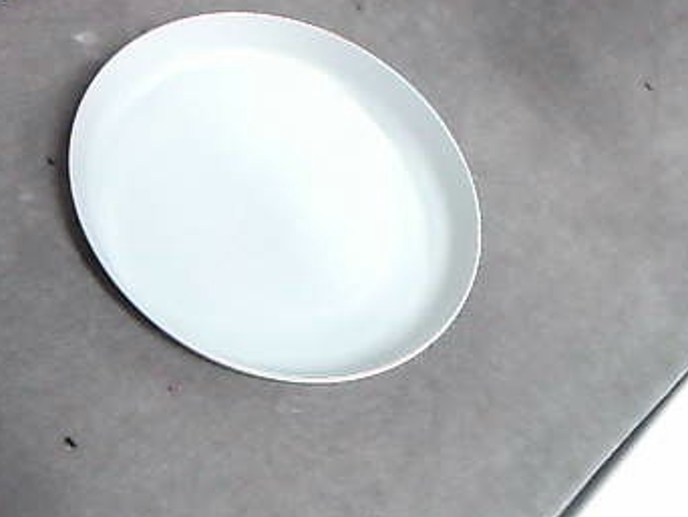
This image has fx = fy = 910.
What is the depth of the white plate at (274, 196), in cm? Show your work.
Real size ≈ 18.8 cm
Opposite edges: (97, 79), (453, 317)
Apparent size = √((453 − 97)² + (317 − 79)²) = 428 px
Distance = focal length × real size ÷ apparent size = 910 × 18.8 ÷ 428 = 40.0 cm
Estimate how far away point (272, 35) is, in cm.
44.0
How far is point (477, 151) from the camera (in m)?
0.478
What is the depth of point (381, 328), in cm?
40.7
